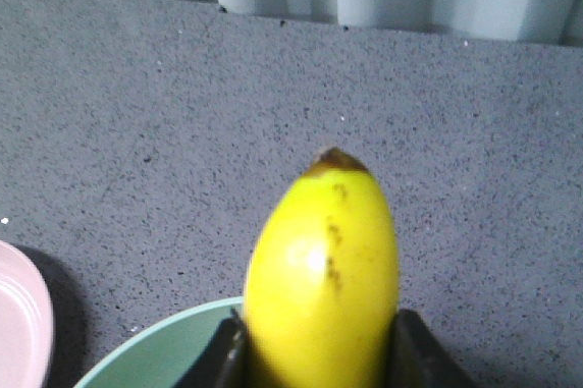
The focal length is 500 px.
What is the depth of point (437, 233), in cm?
34.2
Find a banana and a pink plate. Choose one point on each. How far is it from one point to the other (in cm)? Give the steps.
Banana: at (322, 273), depth ≈ 9.1 cm
Pink plate: at (12, 324), depth ≈ 33.6 cm
Gap across the image ≈ 20.6 cm
Depth gap = 33.6 - 9.1 = 24.5 cm
Straight-line distance = √(gap across the image² + depth gap²) = √(20.6² + 24.5²) = 32.0 cm
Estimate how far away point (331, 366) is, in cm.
9.0
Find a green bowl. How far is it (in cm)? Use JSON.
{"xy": [131, 378], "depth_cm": 23.2}
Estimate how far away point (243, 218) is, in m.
0.369
